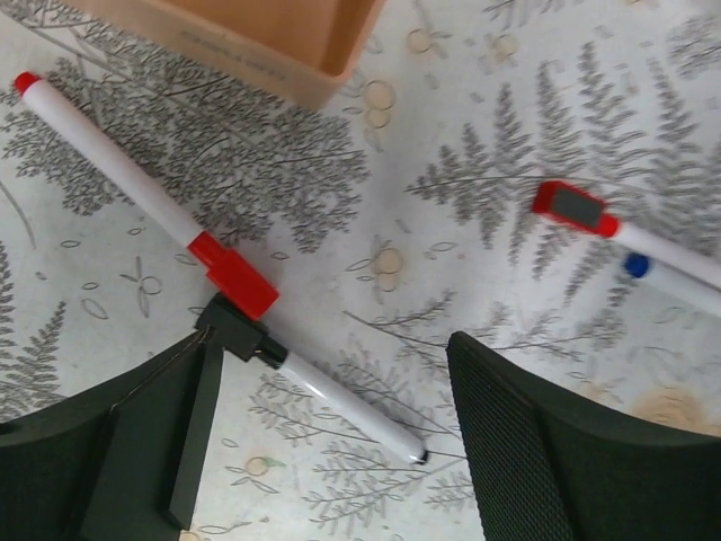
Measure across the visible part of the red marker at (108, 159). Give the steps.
Physical span ≈ 10.5 cm
Endpoints: (18, 75), (268, 308)
Span in the image = √((268 - 18)² + (308 - 75)²) = 342 px
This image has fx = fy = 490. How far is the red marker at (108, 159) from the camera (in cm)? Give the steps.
Depth = focal length · physical span / span in the image = 490 · 10.5 / 342 = 15.0 cm
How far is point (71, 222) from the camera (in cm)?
16.2
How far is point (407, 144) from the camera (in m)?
0.178
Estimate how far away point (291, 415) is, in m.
0.186
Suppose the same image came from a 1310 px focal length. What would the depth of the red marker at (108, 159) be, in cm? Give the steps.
Depth = focal length · physical span / span in the image = 1310 · 10.5 / 342 = 40.2 cm
